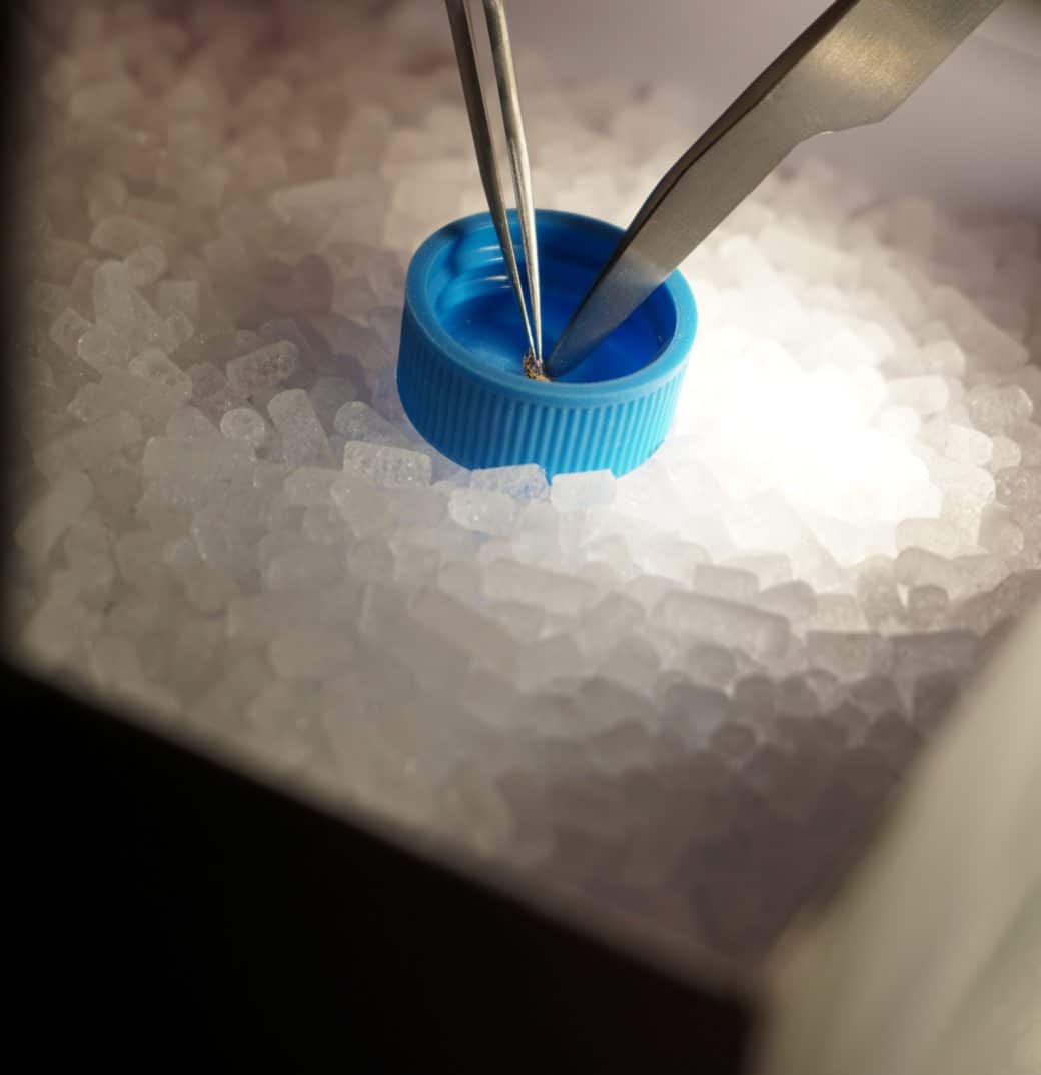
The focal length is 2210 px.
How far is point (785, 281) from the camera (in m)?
0.29
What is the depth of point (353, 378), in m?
0.27
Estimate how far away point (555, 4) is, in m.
0.32
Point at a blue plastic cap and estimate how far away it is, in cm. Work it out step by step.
Position in the image: (490, 354)
Edges: (404, 311), (676, 400)
Span in pixels = √((676 - 404)² + (400 - 311)²) = 286 px
Physical span ≈ 3.3 cm
Distance = focal length · physical span / span in pixels = 2210 · 3.3 / 286 = 25.5 cm
